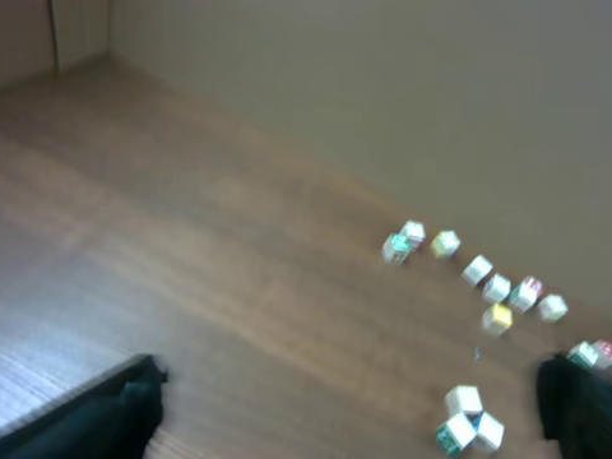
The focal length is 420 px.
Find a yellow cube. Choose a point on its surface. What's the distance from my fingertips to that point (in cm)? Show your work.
Where the fingertips would meet: pixel (351, 377), depth ≈ 9.5 cm
Yellow cube: pixel (497, 318), depth ≈ 62.3 cm
Ahead = object depth - fingertip depth = 62.3 - 9.5 = 52.8 cm
Right of the fingertips ≈ 21.5 cm
Down from the fingertips ≈ 9.8 cm
Distance = √(ahead² + right² + down²) = √(52.8² + 21.5² + 9.8²) = 57.8 cm
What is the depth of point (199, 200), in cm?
58.8
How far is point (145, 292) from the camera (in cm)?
46.6
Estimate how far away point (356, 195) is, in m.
0.73
